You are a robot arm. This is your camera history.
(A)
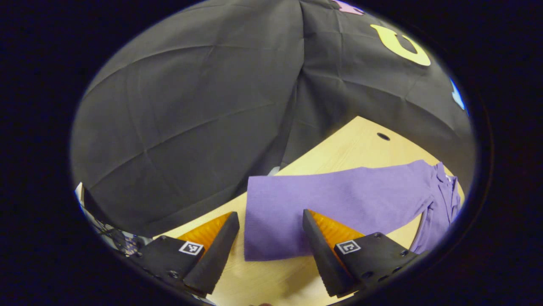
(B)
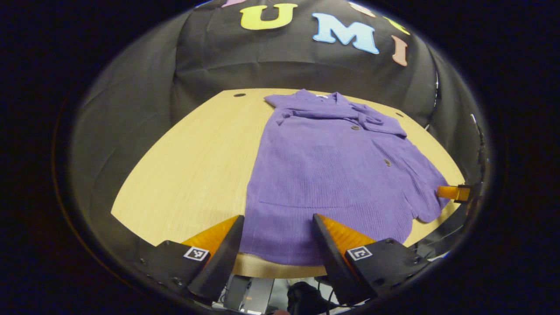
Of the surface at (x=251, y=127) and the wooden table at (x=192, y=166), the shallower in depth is the wooden table at (x=192, y=166).
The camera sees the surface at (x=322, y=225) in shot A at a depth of 11 centimetres.
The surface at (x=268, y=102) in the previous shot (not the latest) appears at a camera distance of 73 centimetres.
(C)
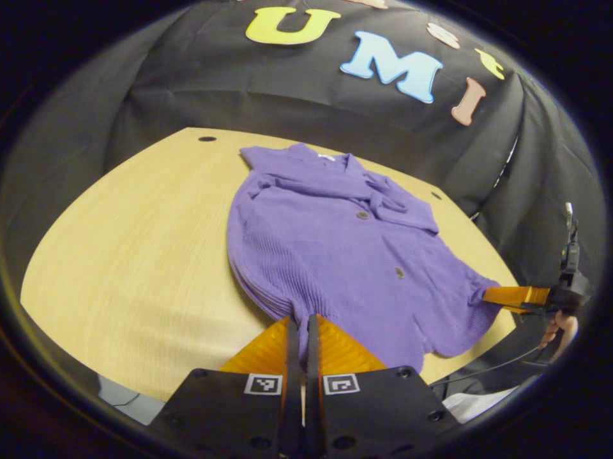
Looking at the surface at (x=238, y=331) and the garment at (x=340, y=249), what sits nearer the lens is the surface at (x=238, y=331).
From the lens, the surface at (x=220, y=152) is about 48 centimetres away.
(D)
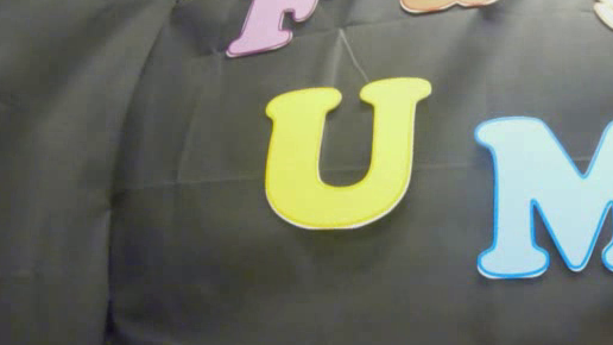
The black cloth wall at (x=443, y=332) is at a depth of 56 centimetres.
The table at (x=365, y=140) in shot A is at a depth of 33 centimetres.
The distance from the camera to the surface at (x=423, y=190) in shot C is 72 centimetres.
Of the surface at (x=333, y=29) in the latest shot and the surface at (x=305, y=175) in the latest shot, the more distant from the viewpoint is the surface at (x=333, y=29) in the latest shot.
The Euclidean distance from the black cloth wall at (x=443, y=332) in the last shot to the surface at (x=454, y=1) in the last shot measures 84 centimetres.
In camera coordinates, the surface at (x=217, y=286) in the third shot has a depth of 19 centimetres.
